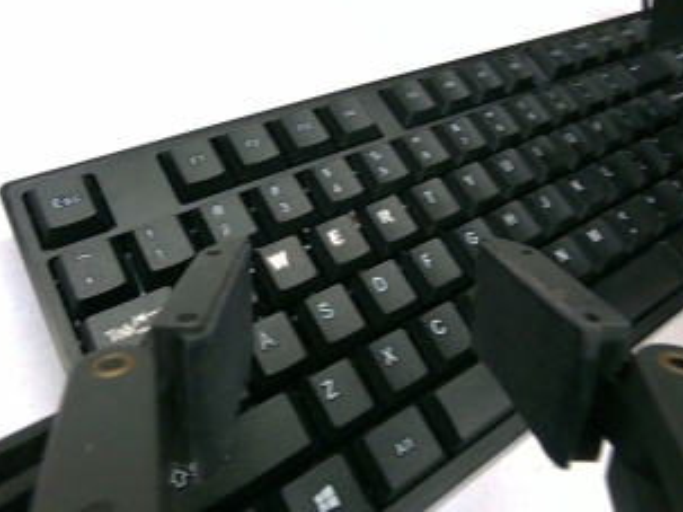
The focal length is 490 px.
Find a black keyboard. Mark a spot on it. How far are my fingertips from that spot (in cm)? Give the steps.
Where the fingertips would meet: pixel (366, 274), depth ≈ 11.4 cm
Black keyboard: pixel (542, 145), depth ≈ 18.8 cm
Forward = object depth - fingertip depth = 18.8 - 11.4 = 7.4 cm
Right of the fingertips ≈ 7.4 cm
Down from the fingertips ≈ -4.5 cm
Distance = √(forward² + right² + down²) = √(7.4² + 7.4² + (-4.5)²) = 11.4 cm
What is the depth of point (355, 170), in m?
0.166
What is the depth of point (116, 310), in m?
0.122
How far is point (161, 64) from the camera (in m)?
0.192
